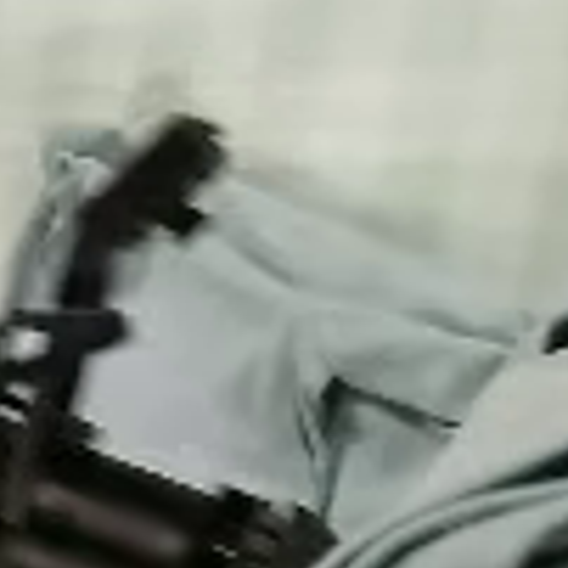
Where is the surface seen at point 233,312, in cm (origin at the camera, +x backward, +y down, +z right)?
(-58.1, 1.3, -2.3)

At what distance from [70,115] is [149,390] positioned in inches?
6.35

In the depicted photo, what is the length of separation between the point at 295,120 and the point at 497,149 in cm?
10.5

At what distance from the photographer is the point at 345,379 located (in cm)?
53.1

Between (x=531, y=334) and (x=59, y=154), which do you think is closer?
(x=531, y=334)

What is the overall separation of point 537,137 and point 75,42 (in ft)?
0.915

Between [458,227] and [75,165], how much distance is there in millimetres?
228

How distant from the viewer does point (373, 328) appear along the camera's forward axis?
52.9 centimetres

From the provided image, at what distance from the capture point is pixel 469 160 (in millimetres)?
530

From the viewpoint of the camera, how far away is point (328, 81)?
58.3cm

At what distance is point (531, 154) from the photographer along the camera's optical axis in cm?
51.4

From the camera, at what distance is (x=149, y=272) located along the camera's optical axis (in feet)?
2.018

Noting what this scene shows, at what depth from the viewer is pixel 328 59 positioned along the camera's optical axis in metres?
0.587

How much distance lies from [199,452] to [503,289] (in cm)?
16.2

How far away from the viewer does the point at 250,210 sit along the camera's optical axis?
0.587m

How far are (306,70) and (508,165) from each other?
11.8 cm

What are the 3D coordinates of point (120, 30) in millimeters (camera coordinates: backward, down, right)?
(-672, -125, -82)

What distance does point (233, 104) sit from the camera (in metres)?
0.614

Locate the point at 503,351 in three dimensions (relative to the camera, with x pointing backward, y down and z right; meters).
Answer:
(-0.491, 0.026, 0.083)
